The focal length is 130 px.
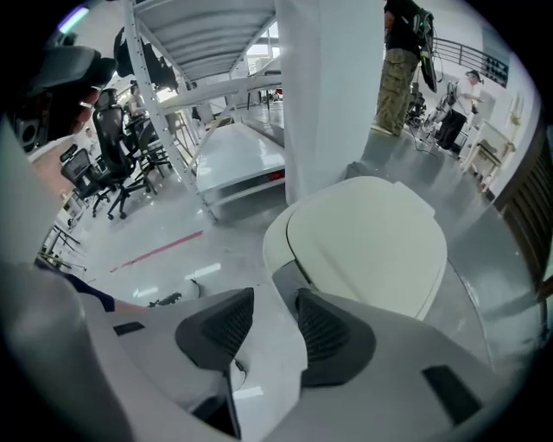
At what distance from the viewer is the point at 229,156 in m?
0.877

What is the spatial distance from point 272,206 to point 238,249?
0.334 metres

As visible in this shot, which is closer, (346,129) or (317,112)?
(317,112)

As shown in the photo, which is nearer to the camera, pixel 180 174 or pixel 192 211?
pixel 180 174

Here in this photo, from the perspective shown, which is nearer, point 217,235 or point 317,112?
point 317,112

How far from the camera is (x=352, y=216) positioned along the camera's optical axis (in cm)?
14.2

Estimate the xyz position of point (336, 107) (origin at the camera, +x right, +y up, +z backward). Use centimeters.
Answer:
(16.9, 31.4, -26.8)

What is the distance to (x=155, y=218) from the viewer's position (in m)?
0.847

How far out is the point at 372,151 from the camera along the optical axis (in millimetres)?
581

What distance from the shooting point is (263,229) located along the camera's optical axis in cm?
71.8

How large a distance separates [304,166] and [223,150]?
854 millimetres

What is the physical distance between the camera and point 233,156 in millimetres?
867

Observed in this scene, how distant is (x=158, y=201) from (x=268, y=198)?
107.5cm

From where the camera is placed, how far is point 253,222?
750mm

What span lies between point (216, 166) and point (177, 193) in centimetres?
56.3

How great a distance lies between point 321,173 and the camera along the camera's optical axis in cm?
45.0

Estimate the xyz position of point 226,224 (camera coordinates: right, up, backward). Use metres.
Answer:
(-0.288, -0.018, -0.750)

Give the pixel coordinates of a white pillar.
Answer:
(329,96)
